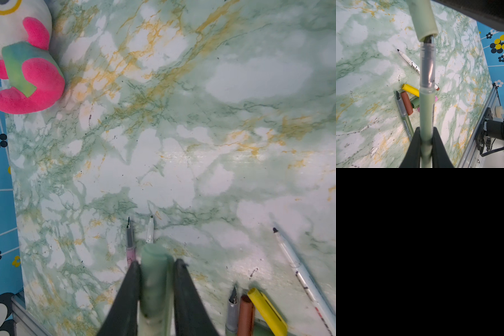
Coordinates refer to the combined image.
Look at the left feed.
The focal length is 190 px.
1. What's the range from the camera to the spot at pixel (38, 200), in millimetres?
The camera is 394 millimetres from the spot at pixel (38, 200).
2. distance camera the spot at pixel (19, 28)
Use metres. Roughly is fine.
I'd estimate 0.25 metres.
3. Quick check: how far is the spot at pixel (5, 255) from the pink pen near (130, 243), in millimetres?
Close to 500 millimetres.
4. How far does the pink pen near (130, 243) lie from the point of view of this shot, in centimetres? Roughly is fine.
Somewhere near 27 centimetres.
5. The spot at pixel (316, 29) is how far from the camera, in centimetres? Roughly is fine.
Roughly 15 centimetres.
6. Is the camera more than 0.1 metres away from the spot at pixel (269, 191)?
yes
